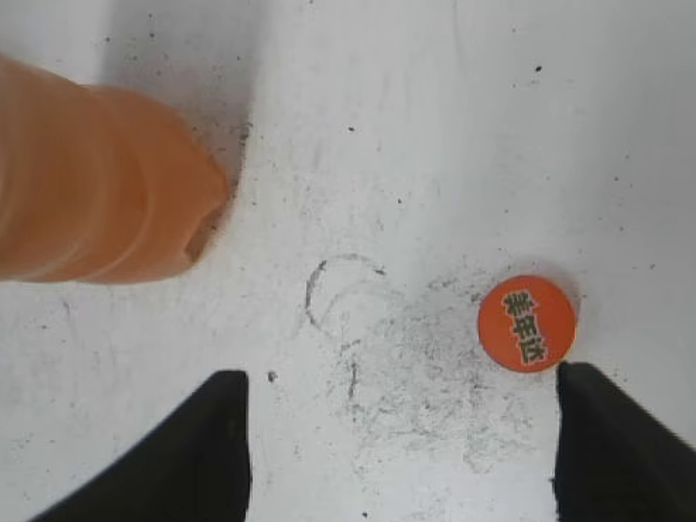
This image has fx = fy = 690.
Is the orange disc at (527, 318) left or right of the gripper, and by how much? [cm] 3.8 centimeters to the right.
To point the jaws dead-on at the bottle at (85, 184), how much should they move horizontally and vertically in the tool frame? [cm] 7.1 centimeters to the left, then 2.7 centimeters up.
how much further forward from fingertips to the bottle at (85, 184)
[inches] 2.2 inches.
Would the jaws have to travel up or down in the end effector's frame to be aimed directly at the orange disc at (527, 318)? Down.
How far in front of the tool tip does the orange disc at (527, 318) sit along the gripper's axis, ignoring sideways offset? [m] 0.081 meters.
